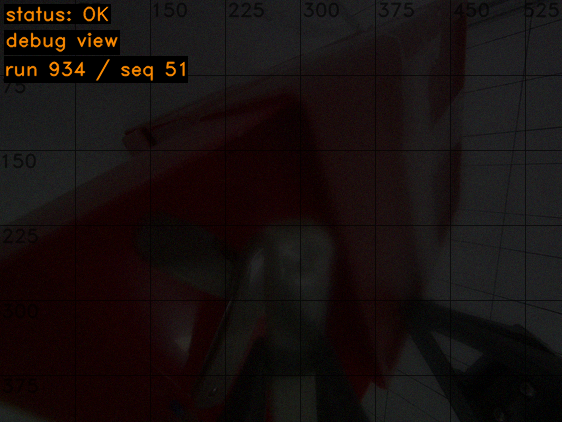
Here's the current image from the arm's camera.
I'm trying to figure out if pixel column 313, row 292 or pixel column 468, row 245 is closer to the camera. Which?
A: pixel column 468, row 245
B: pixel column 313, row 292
B
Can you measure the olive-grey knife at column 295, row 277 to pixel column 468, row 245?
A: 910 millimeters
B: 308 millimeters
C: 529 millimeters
C
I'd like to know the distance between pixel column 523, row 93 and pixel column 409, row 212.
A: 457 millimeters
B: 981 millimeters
A
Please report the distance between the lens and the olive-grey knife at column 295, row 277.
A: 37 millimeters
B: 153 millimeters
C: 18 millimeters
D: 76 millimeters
D
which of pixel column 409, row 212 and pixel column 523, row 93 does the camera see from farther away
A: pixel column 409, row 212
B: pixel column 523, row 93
B
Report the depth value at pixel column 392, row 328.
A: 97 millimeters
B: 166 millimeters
B
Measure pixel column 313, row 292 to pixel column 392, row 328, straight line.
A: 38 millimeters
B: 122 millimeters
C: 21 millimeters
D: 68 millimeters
B
